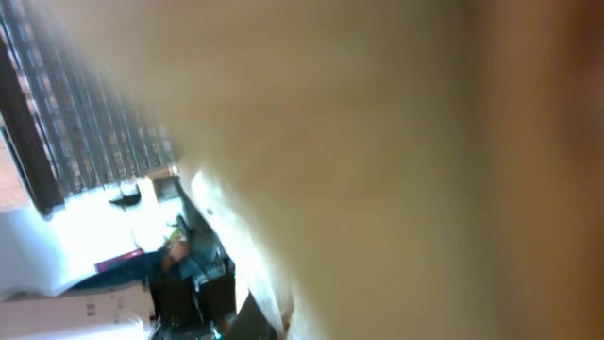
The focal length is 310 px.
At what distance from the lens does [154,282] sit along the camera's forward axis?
15.79 inches

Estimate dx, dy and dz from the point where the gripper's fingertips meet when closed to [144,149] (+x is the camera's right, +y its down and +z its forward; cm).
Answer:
(-31.0, -7.3, 51.7)

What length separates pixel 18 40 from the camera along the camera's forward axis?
1.490ft

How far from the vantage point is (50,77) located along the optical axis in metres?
0.487

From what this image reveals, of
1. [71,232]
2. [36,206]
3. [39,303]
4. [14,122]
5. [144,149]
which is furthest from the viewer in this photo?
[71,232]

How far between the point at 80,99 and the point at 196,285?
37.5 cm

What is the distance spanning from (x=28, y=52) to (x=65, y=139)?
140 mm

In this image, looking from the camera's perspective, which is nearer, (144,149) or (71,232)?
(144,149)

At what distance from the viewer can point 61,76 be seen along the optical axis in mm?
495

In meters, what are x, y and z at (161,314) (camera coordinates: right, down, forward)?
(-0.175, 0.185, 0.387)

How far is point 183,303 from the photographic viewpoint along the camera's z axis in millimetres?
411

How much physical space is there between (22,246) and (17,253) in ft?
0.207

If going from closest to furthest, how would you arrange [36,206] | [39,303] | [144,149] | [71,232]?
[39,303] → [36,206] → [144,149] → [71,232]

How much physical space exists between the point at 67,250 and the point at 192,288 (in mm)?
3176

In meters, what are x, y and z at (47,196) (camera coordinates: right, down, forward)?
(-0.433, 0.049, 0.522)

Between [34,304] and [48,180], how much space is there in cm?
29.7

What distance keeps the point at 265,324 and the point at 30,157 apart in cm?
61.6

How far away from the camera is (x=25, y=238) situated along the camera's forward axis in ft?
8.607

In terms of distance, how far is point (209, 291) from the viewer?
433mm

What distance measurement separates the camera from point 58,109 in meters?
0.504

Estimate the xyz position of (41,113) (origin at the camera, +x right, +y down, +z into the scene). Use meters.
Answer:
(-0.418, -0.089, 0.492)

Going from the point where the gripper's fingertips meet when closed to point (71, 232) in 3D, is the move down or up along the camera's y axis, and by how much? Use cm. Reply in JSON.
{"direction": "down", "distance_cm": 56.0}

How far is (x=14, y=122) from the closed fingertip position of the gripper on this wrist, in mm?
591

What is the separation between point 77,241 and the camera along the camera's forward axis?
2856 mm

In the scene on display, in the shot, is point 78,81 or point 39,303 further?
point 78,81

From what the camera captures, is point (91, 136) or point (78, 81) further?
point (91, 136)
